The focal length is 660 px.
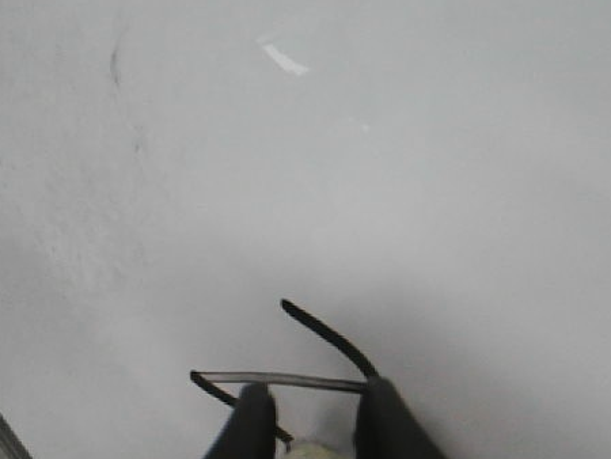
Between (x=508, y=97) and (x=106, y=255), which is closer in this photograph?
(x=508, y=97)

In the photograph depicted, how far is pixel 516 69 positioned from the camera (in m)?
0.150

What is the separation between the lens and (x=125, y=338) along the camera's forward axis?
0.200 metres

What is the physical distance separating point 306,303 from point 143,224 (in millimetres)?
58

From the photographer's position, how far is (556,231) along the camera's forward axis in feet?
0.477

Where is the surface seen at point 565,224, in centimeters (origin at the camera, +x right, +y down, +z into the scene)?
(5.7, -0.1, 14.5)

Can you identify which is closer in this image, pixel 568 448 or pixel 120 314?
pixel 568 448

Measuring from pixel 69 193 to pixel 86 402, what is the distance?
2.62 inches

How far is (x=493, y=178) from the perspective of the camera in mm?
152

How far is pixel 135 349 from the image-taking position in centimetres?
19.8

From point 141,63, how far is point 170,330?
7.9 centimetres

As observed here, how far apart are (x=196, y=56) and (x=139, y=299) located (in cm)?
7.2

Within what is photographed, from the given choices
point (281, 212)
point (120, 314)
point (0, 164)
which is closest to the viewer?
point (281, 212)

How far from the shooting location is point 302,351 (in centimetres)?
17.5

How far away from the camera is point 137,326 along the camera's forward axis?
19.8 cm

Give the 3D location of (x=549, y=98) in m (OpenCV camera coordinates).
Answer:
(0.054, -0.029, 0.147)

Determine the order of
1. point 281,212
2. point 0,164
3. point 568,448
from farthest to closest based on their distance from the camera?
1. point 0,164
2. point 281,212
3. point 568,448

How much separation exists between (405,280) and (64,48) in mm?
136

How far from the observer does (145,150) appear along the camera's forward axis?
19.9cm

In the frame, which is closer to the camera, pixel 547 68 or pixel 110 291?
pixel 547 68

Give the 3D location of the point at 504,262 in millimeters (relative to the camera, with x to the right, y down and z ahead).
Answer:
(46, 8, 151)

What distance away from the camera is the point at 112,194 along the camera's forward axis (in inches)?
8.10

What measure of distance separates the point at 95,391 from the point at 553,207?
145mm
